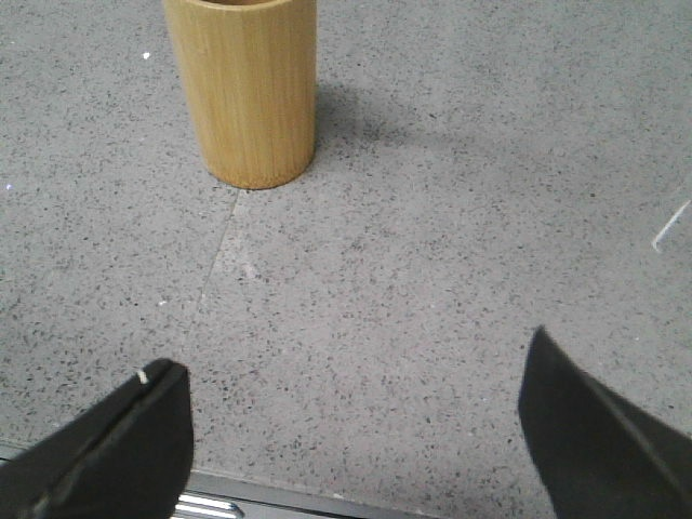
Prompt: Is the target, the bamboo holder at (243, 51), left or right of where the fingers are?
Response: left

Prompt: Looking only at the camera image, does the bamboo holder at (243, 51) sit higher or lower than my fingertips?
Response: higher

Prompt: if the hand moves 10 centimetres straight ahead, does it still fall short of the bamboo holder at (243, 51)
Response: yes

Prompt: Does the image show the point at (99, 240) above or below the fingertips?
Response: above

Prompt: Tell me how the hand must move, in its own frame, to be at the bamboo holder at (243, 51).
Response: left: 5.4 centimetres, up: 6.9 centimetres and forward: 18.6 centimetres

